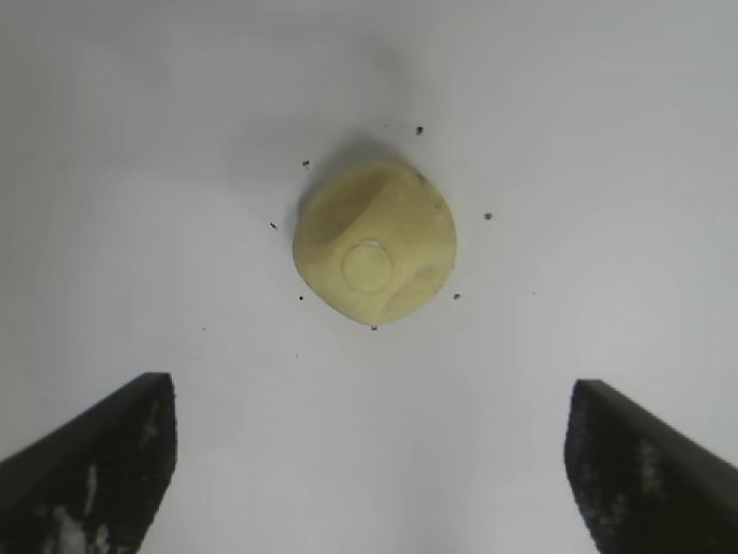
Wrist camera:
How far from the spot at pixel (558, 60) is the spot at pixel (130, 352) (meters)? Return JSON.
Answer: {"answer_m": 0.209}
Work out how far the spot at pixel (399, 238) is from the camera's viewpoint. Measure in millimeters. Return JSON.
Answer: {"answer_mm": 200}
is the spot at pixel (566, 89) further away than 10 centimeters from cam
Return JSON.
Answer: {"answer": true}
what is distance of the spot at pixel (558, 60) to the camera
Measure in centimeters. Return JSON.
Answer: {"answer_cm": 21.8}
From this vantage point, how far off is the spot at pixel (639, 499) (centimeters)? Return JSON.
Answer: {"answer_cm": 9.5}
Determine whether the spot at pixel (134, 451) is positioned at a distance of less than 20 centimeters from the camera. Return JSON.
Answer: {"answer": true}
